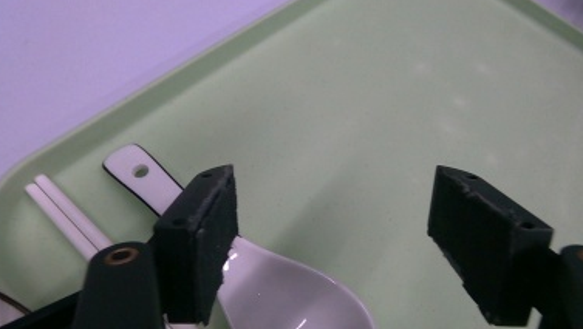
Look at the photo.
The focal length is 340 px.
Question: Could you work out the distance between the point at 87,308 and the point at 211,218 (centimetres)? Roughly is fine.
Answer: 3 cm.

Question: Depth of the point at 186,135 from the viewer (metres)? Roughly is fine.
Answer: 0.17 m.

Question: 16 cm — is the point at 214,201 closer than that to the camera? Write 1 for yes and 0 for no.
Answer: 1

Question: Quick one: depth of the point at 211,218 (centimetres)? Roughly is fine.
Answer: 8 cm.

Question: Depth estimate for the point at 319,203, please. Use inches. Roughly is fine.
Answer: 6 in.

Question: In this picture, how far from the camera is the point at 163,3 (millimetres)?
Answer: 216 mm.

